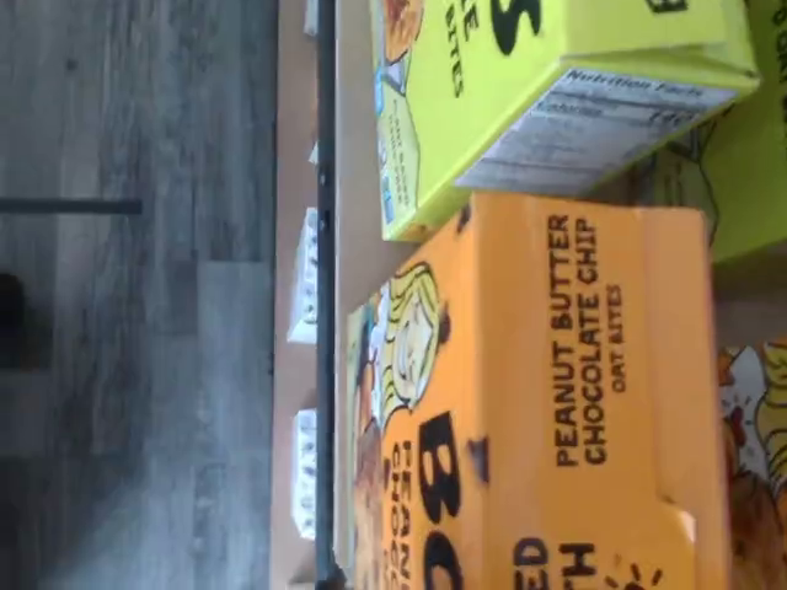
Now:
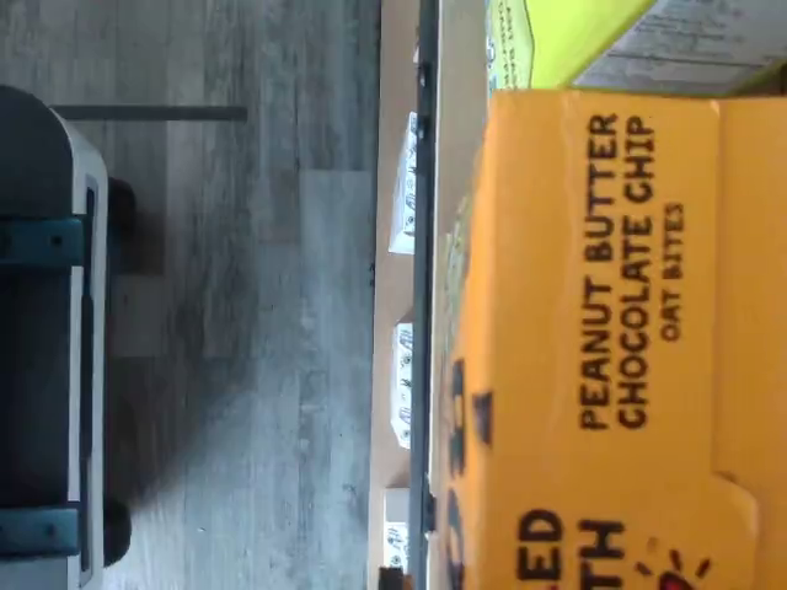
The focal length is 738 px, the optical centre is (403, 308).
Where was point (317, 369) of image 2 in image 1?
[214, 462]
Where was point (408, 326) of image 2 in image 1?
[311, 412]
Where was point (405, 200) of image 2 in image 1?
[303, 291]
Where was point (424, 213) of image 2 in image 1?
[326, 302]
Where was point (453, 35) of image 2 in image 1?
[350, 140]
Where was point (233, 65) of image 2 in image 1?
[129, 161]
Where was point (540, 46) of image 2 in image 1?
[426, 152]
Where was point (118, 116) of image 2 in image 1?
[7, 209]
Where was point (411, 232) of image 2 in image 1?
[311, 321]
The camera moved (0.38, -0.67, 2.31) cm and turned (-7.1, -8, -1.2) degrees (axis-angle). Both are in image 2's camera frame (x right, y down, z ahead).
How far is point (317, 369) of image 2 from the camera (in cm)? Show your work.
Same point in image 1: (214, 462)
Lens distortion: small
Corrected for the turn = (214, 462) rotated by (7.1, 8, 1.2) degrees = (321, 363)
Disparity in y = 363 - 369 = -6 px, too small to triangulate
Depth by eye ≈ 96.7 cm
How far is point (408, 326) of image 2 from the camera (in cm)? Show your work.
Same point in image 1: (311, 412)
Lens distortion: small
Corrected for the turn = (311, 412) rotated by (7.1, 8, 1.2) degrees = (414, 318)
Disparity in y = 318 - 326 = -8 px, too small to triangulate
Depth by eye ≈ 72.2 cm
